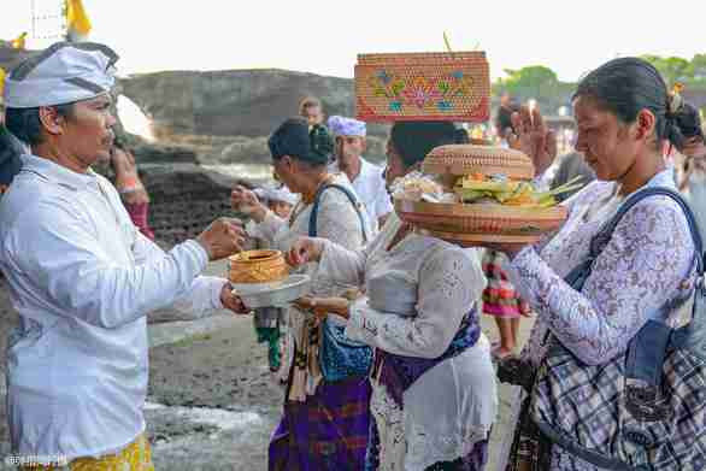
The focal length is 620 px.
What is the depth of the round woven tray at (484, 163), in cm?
202.0
